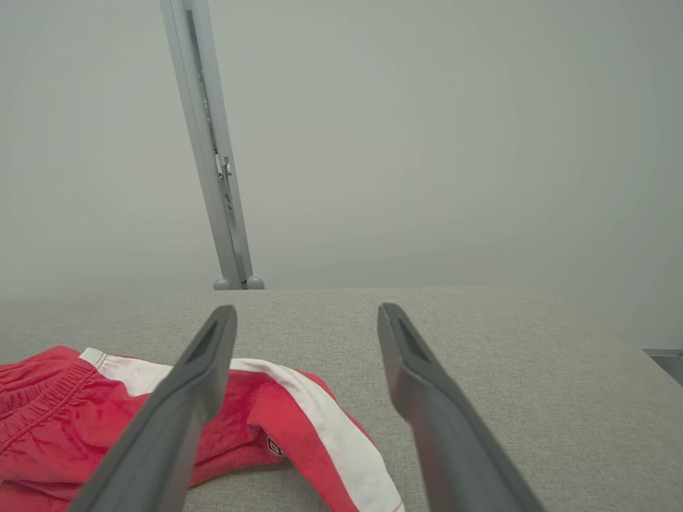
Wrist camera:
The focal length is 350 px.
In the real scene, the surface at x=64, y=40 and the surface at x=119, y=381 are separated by 66.1 centimetres, point to point.
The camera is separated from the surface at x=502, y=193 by 68.7 centimetres.
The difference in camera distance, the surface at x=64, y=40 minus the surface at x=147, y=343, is 22.6 centimetres.
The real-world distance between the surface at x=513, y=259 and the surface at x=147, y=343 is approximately 68.0 centimetres.
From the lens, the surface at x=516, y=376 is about 31.9 centimetres away.
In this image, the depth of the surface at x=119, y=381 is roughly 24.3 centimetres.
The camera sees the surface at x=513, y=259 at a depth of 74.2 centimetres.
